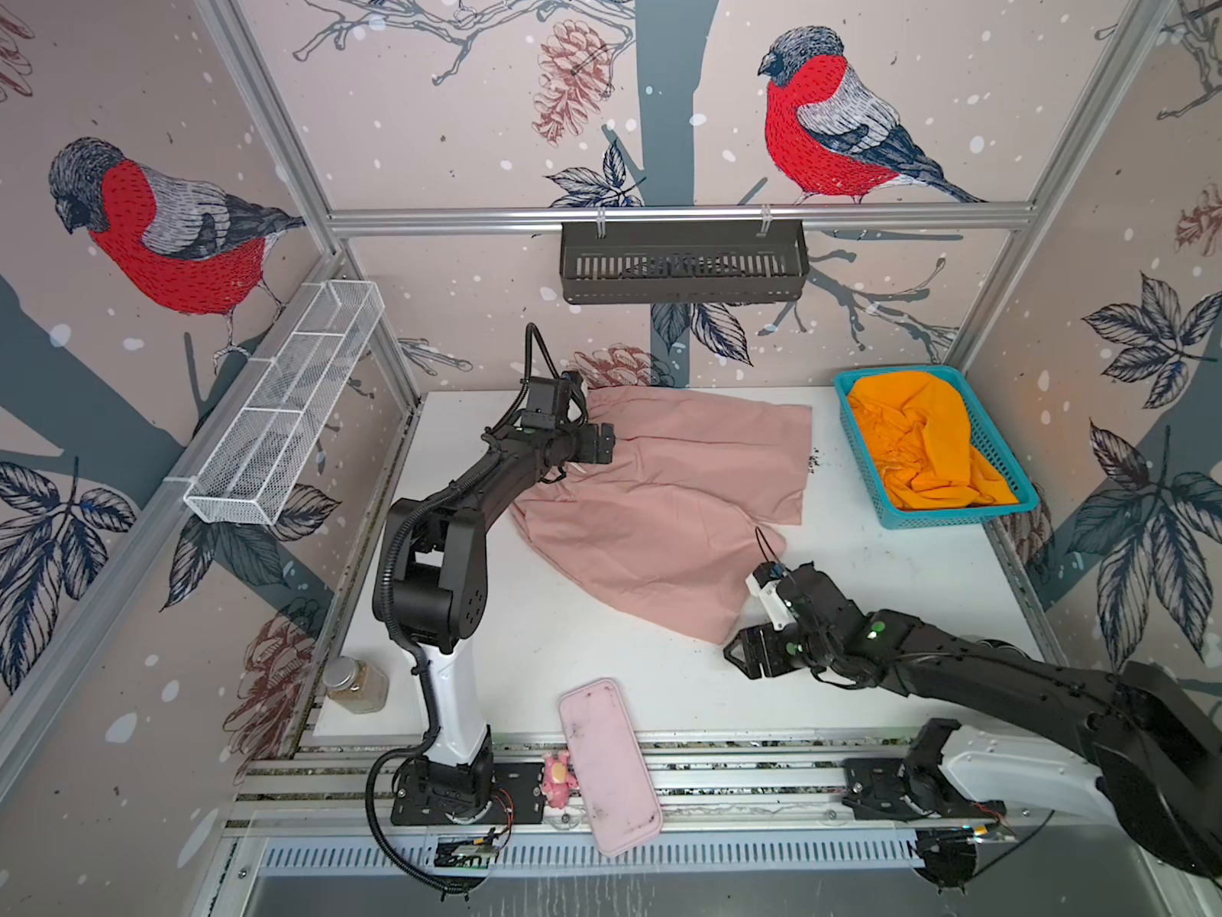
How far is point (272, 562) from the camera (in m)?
0.832
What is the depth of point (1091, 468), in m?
0.820
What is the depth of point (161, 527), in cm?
60.1
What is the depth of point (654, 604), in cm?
90.5
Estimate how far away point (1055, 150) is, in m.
0.870
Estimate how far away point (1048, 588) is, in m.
0.941
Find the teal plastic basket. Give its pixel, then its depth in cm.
(926, 452), 101.9 cm
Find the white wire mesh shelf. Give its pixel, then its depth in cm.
(244, 477), 70.6 cm
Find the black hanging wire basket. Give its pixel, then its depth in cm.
(602, 262), 95.2 cm
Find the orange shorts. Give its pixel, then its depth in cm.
(917, 424), 105.4 cm
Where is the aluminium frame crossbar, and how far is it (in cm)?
(1021, 219), 93.7 cm
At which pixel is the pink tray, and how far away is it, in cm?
(616, 792), 72.3 cm
